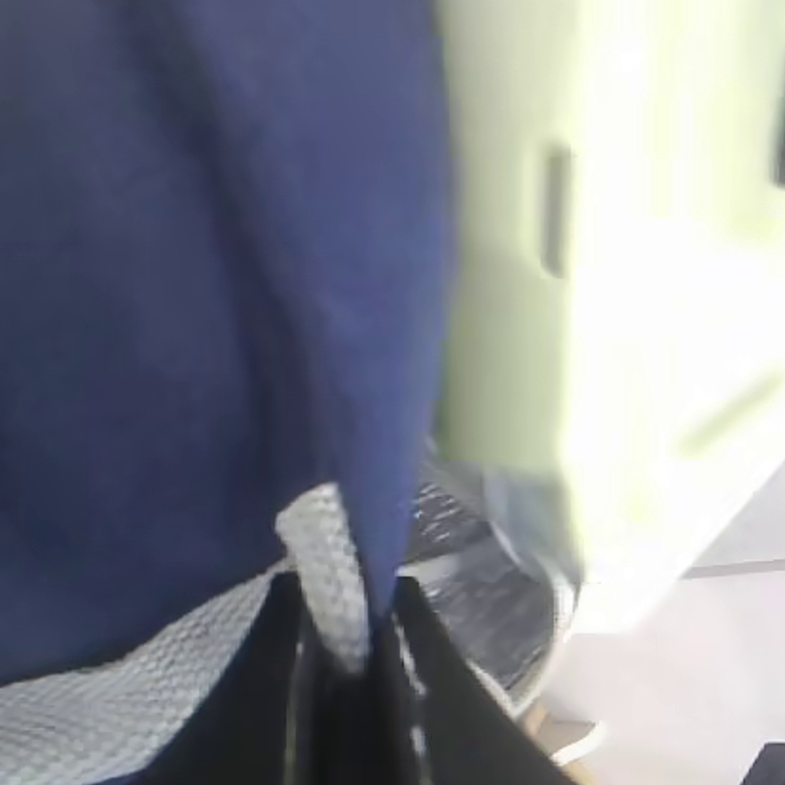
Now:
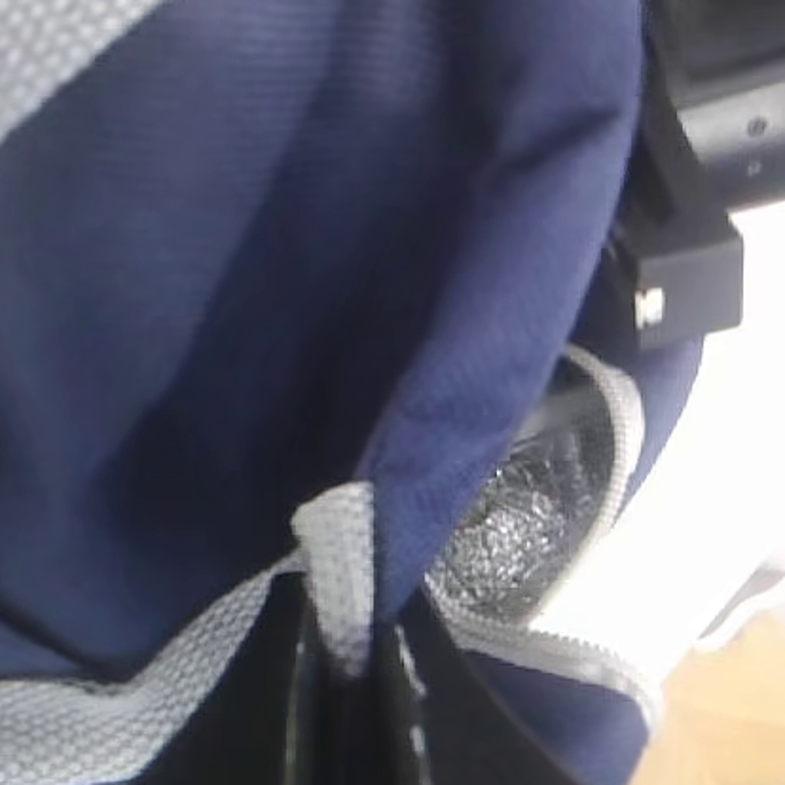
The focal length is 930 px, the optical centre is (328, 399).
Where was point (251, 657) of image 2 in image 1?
on the gripper
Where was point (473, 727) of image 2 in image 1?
on the gripper
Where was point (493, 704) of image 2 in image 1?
on the gripper
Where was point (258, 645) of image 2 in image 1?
on the gripper
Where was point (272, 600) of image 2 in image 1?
on the gripper
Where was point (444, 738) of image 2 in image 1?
on the gripper
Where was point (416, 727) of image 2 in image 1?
on the gripper
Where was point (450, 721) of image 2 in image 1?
on the gripper
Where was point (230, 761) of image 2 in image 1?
on the gripper
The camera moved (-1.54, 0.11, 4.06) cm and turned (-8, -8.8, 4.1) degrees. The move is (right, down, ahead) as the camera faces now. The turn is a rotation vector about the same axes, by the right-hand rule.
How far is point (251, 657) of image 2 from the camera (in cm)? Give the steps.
Match in image 1: it moves with the camera, so can't triangulate
Estimated depth: about 9.4 cm
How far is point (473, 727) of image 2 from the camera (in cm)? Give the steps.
Match in image 1: it moves with the camera, so can't triangulate
Estimated depth: about 8.2 cm
